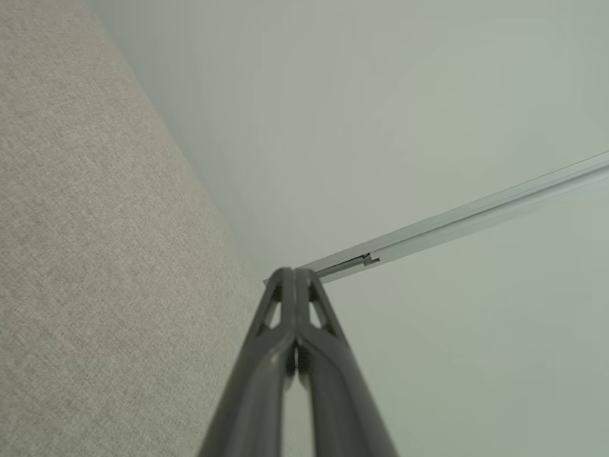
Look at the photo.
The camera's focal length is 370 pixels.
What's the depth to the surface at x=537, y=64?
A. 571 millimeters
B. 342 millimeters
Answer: A
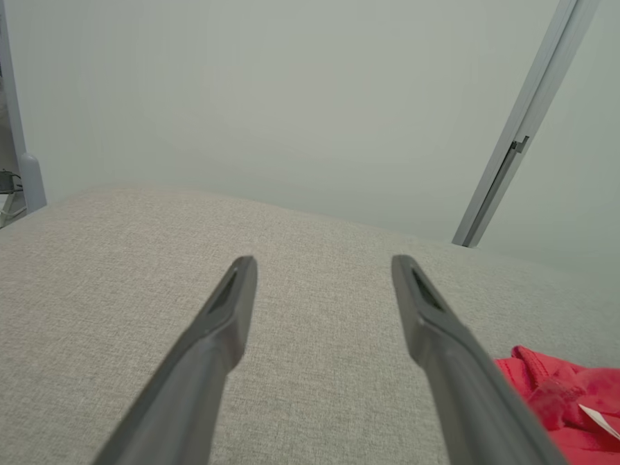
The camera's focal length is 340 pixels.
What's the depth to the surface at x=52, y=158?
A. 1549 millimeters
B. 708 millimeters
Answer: B
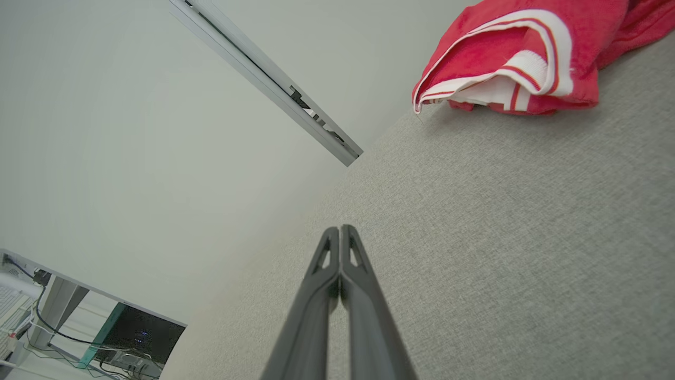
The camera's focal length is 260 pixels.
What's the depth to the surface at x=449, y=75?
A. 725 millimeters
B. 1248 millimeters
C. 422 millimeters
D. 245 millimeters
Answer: D
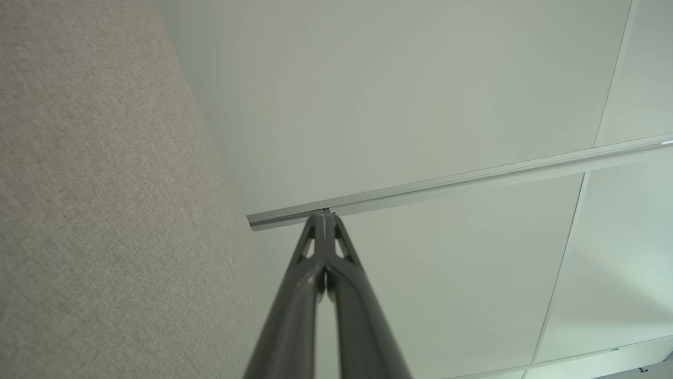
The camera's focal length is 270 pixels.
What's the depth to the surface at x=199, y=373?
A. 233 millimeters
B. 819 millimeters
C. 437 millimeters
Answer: A
